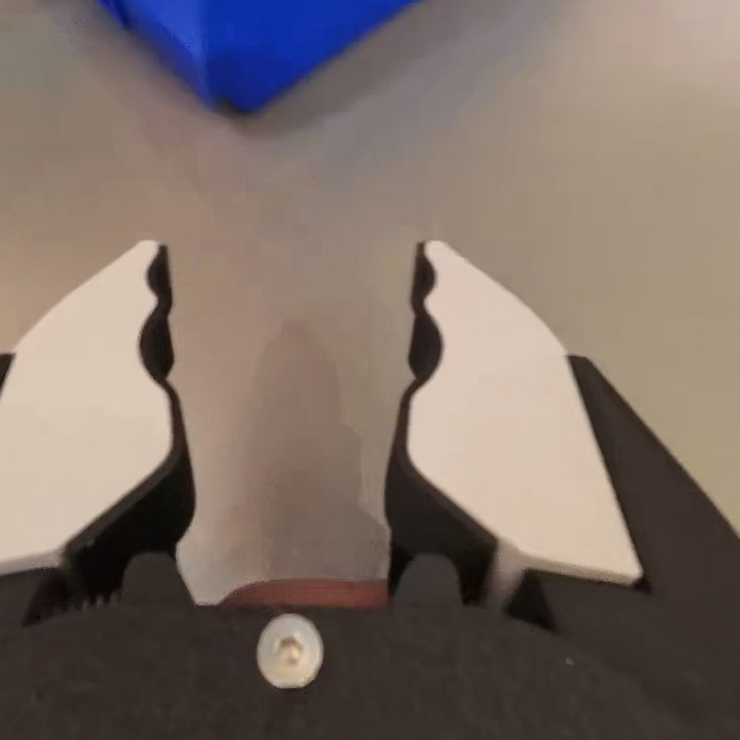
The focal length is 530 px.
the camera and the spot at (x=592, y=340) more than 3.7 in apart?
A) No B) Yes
B
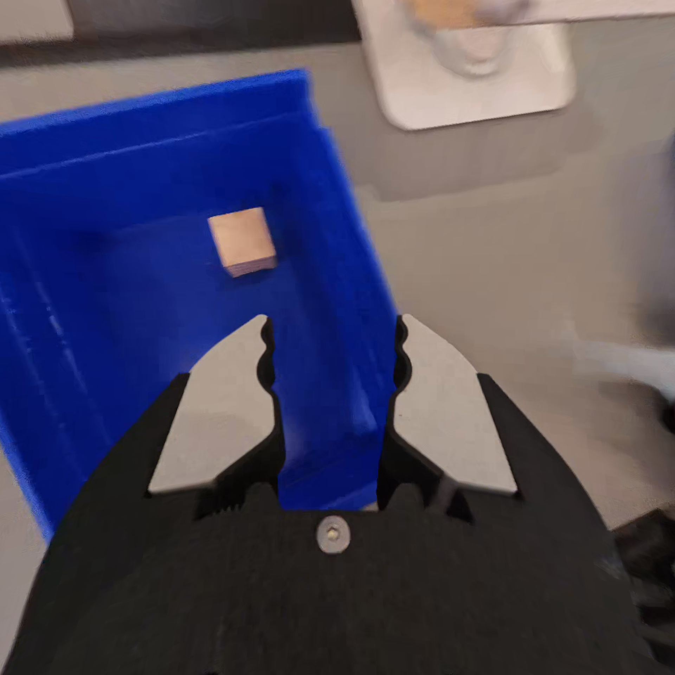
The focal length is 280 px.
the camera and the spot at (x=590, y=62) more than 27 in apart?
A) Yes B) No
B
